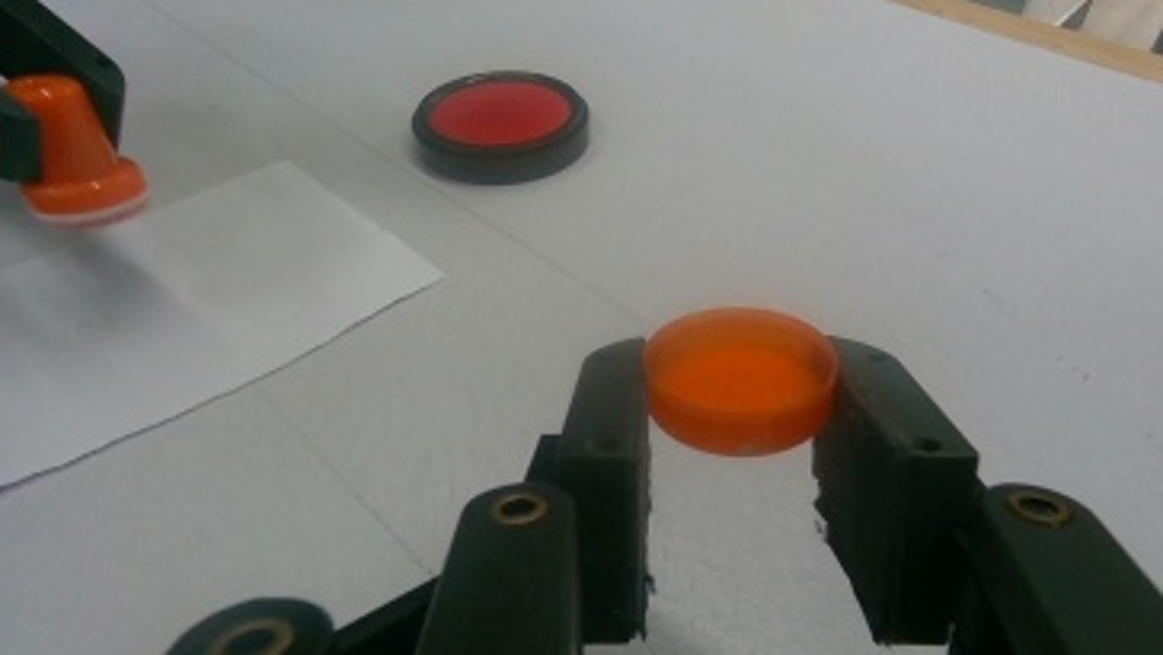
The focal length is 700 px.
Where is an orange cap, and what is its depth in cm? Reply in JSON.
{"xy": [87, 190], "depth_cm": 17.3}
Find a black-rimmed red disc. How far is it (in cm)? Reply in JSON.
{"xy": [503, 123], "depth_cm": 26.9}
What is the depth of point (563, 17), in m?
0.37
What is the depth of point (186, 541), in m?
0.16
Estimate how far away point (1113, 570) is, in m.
0.06
